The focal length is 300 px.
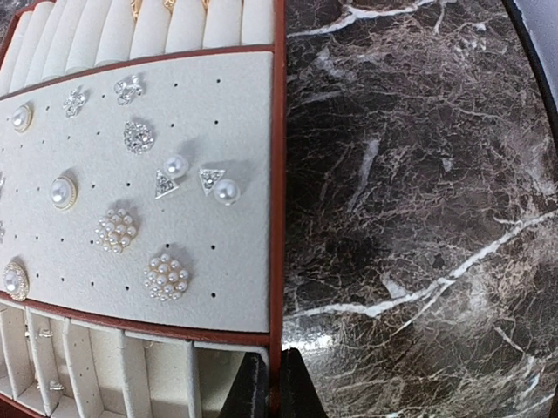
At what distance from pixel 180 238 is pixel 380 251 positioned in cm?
11.0

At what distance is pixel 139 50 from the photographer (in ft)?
0.307

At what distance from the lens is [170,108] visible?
0.088 metres

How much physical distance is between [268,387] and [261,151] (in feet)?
0.227

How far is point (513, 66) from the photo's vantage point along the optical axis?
0.139 metres

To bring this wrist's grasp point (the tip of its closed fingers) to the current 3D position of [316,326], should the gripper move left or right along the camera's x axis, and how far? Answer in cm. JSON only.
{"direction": "right", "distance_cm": 2.5}

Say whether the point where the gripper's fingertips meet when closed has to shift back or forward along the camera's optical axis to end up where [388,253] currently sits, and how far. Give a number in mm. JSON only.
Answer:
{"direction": "forward", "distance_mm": 58}

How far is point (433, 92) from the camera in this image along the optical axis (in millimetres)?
146

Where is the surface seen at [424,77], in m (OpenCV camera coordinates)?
(0.089, -0.077, 0.146)

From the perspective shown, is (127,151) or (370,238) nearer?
(127,151)

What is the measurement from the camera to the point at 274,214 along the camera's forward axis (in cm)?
8.5

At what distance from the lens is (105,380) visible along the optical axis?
0.321ft

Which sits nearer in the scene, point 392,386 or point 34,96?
point 34,96

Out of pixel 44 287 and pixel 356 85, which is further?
pixel 356 85

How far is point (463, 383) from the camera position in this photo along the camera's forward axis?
5.90 inches

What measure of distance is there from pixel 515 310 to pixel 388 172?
0.439 feet

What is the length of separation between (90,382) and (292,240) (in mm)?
120

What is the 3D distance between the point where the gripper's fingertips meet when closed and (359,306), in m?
0.077

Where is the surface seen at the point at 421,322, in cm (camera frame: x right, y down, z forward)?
(8.8, 6.6, 15.1)

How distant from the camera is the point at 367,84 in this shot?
0.489 feet

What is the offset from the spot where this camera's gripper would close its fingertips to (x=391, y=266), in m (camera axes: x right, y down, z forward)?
(0.065, -0.021, 0.058)

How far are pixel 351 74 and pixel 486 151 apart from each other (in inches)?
3.66

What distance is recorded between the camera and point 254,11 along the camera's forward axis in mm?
91

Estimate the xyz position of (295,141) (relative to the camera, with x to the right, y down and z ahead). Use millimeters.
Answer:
(13, -36, 153)

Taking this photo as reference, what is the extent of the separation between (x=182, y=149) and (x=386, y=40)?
0.453 ft
